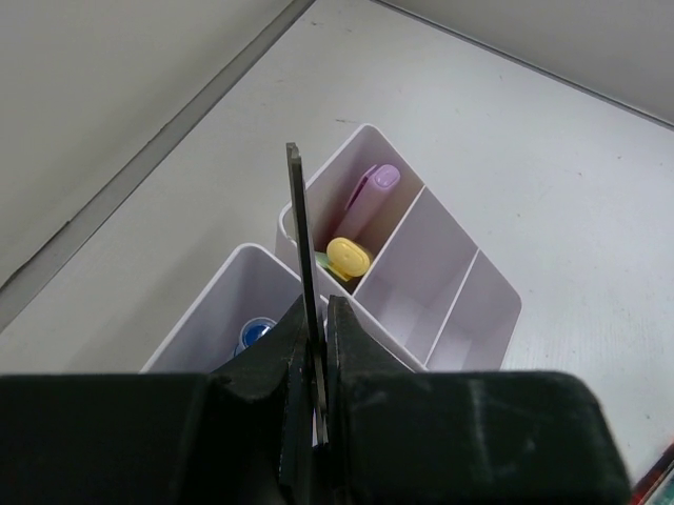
| pixel <534, 141> or pixel <278, 297> in front | pixel <278, 297> |
| distance between pixel <278, 297> and pixel <353, 46> | 424 mm |
| distance pixel <428, 415> to pixel <35, 81> | 306 mm |
| estimated depth of pixel <428, 415> | 32 mm |
| nearer of pixel <35, 81> and pixel <353, 46> | pixel <35, 81> |
| viewer distance to pixel <265, 75> | 449 mm |
| lens-to-pixel <579, 260> distance | 404 mm |
